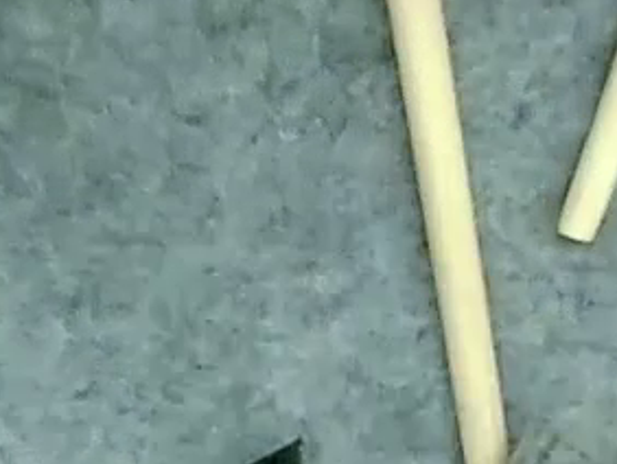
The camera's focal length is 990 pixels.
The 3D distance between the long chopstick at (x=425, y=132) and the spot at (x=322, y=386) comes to 34 mm.
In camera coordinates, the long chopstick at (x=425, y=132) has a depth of 113 mm.
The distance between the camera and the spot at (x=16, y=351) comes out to 125 mm.
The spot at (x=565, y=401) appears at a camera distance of 121 mm.
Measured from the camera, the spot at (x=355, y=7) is 112 mm away.
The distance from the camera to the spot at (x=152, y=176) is 118 mm.
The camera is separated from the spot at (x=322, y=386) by 123 mm.
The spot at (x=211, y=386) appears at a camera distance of 124 mm.
